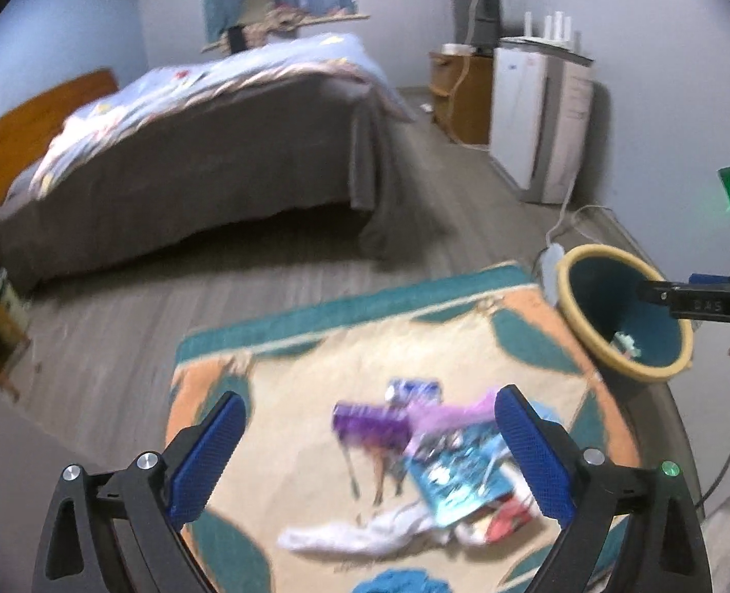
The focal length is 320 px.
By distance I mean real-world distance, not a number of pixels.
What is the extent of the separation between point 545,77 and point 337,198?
0.773 metres

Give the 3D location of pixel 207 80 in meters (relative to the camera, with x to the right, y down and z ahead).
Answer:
(-0.432, -0.591, 0.632)

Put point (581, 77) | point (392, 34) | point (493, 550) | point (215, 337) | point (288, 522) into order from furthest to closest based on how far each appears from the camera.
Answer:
1. point (392, 34)
2. point (581, 77)
3. point (215, 337)
4. point (288, 522)
5. point (493, 550)

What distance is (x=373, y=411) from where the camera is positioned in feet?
0.936

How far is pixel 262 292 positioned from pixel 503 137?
107.5cm

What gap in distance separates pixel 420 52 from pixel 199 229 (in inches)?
111.62

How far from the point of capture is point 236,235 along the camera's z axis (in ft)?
3.249

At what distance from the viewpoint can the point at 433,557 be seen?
20.0cm

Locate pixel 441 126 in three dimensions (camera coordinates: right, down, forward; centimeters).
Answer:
(44.0, -100.0, 162.1)

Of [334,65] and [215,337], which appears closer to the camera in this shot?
[215,337]

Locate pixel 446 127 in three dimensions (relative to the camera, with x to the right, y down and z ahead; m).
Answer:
(0.442, -0.934, 1.525)

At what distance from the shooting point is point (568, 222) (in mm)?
934

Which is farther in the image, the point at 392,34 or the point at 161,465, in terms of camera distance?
the point at 392,34

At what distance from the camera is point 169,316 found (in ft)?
2.489

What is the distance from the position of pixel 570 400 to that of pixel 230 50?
133.62 inches

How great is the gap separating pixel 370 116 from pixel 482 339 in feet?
1.800

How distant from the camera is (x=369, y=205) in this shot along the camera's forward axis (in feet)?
2.451

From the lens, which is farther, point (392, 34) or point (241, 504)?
point (392, 34)

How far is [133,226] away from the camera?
31.28 inches

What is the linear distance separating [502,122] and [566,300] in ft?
3.385

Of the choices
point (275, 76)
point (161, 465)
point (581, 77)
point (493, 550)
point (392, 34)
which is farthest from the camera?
point (392, 34)

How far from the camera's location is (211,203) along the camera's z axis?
772 mm

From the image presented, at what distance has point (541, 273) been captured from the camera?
75.2 centimetres
